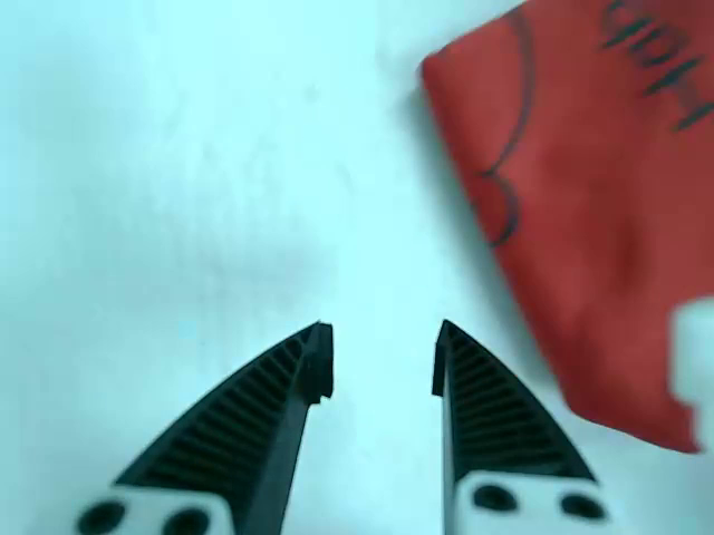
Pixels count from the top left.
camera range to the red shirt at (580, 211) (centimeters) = 17.0
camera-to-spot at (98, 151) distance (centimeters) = 19.0
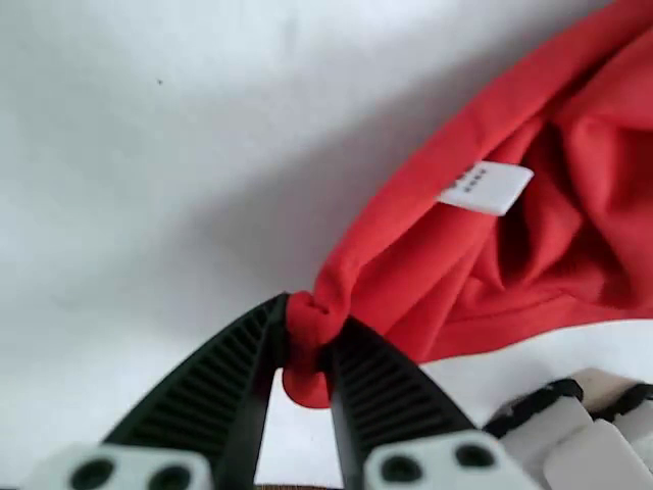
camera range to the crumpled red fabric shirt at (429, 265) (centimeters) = 15.1
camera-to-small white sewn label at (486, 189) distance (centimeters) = 13.2
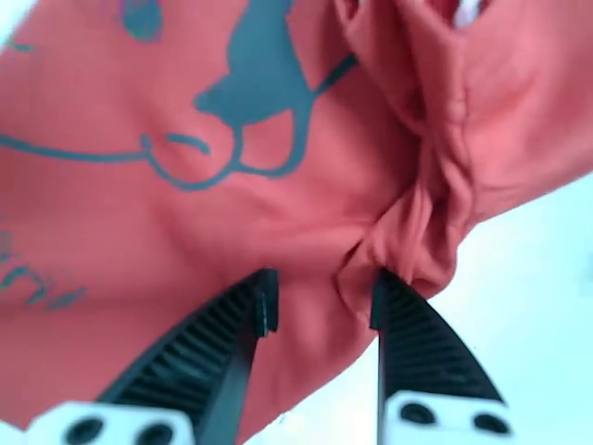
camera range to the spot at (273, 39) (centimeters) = 11.5
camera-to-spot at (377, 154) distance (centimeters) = 13.0
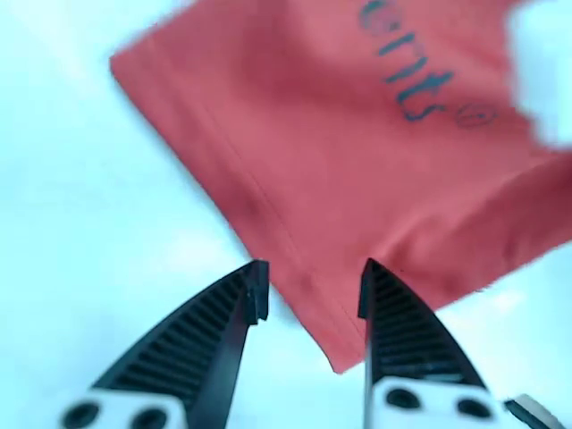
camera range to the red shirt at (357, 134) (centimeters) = 16.0
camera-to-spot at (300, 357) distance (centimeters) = 20.1
